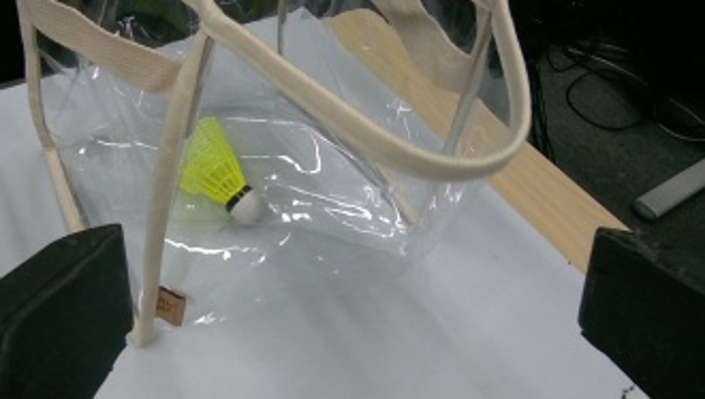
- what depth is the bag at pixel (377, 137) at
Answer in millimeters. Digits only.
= 145
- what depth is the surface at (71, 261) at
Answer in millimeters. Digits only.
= 67
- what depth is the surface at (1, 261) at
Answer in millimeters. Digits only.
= 307
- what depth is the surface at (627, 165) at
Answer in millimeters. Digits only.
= 1393
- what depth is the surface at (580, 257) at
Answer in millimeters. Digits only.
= 404
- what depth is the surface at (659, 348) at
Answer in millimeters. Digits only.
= 77
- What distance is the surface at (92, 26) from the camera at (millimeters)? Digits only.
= 215
